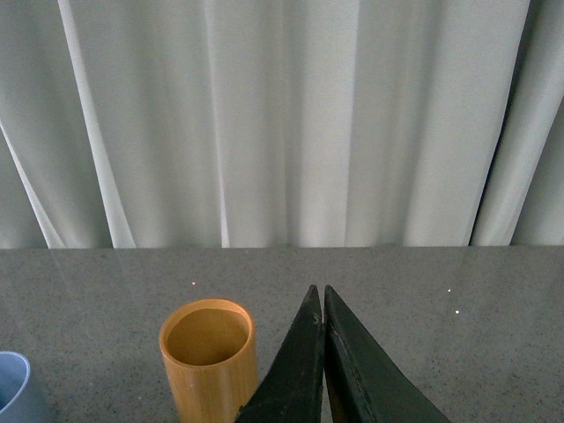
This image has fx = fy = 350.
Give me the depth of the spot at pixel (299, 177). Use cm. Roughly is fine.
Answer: About 59 cm.
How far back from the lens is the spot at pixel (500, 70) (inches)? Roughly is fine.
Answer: About 19 in.
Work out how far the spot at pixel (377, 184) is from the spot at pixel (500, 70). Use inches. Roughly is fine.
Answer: About 9 in.
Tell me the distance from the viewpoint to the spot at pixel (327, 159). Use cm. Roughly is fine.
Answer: About 56 cm.
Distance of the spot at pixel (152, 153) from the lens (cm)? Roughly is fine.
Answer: About 56 cm.
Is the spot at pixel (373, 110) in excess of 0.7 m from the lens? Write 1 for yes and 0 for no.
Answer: 0
